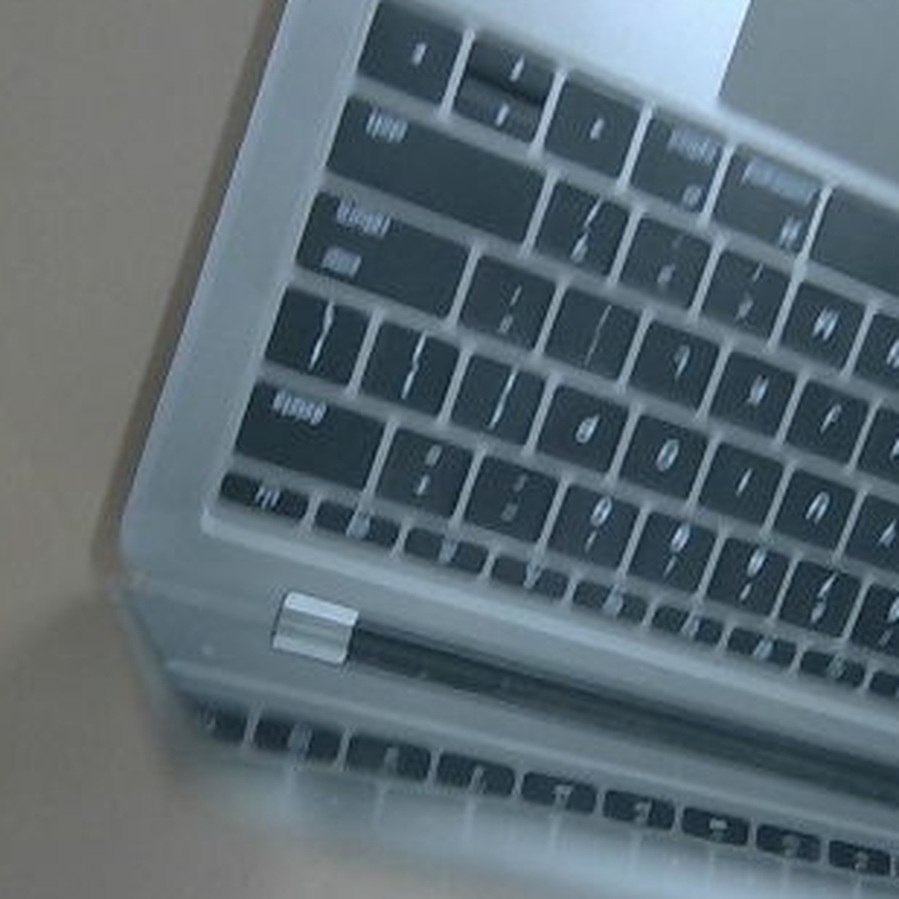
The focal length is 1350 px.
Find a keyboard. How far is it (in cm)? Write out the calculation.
Position in the image: (612, 368)
Edges: (740, 662), (893, 210)
Size in pixels = √((893 - 740)² + (662 - 210)²) = 477 px
Physical size ≈ 10.8 cm
Depth = focal length · physical size / size in pixels = 1350 · 10.8 / 477 = 30.6 cm
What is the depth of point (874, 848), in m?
0.332
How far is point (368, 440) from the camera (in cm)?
27.8
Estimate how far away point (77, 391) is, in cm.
26.4
